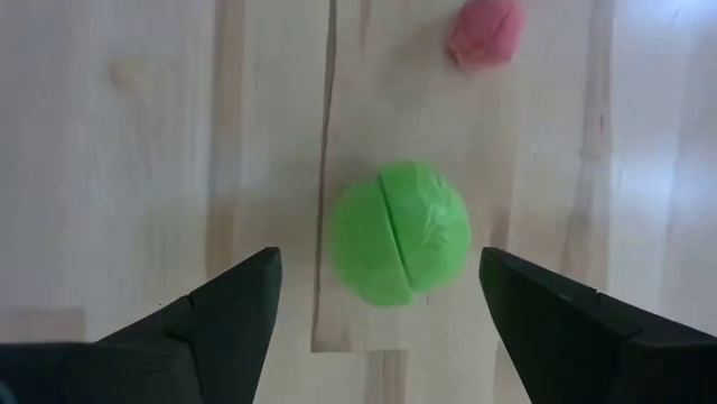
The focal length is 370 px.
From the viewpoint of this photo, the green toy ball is 11.7 cm away.
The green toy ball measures 5.1 cm across.
